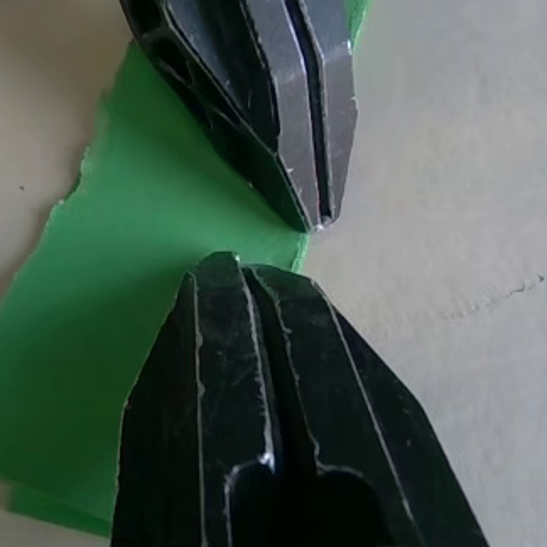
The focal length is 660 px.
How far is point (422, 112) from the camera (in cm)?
11.9
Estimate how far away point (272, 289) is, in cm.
8.9
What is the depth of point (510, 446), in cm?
10.0
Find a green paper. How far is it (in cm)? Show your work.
Location: (32, 422)
Edges: (34, 516), (216, 154)
Size in the image = √((216 - 34)² + (516 - 154)²) = 405 px
Real size ≈ 6.3 cm
Depth = focal length × real size / size in the image = 660 × 6.3 / 405 = 10.3 cm
